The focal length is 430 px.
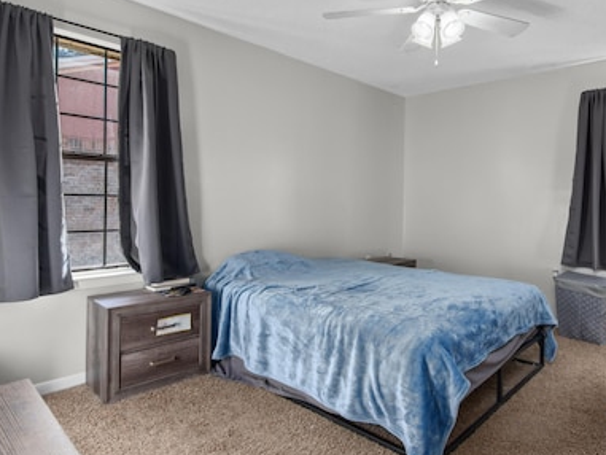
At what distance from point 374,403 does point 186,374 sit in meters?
1.49

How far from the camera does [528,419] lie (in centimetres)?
233

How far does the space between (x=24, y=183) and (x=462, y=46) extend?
3.34 m

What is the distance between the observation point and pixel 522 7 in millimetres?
2727

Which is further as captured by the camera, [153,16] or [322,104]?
[322,104]

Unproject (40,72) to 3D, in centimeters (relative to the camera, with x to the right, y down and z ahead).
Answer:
(-153, -93, 278)

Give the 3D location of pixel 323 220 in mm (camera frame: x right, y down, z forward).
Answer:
(246, -84, 4480)

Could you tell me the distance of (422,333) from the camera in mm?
2054

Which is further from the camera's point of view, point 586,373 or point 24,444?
point 586,373

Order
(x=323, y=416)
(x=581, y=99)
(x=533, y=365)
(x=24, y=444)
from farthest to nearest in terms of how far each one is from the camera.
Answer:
(x=581, y=99) > (x=533, y=365) > (x=323, y=416) > (x=24, y=444)

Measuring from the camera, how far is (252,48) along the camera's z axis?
3815 millimetres

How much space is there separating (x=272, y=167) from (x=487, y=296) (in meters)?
2.24

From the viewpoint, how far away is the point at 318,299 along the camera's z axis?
2.67 metres

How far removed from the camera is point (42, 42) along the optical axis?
278cm

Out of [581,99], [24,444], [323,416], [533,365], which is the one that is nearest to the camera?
[24,444]

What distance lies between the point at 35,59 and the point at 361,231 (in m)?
3.26

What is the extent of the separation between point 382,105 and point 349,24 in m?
1.84

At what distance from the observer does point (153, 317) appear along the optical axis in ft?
9.66

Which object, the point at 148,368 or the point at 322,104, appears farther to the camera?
the point at 322,104

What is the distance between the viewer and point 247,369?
117 inches

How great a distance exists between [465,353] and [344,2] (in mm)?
2384

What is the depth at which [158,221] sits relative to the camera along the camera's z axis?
10.6 ft

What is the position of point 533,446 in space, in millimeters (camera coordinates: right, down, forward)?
(1174, 1105, 2081)
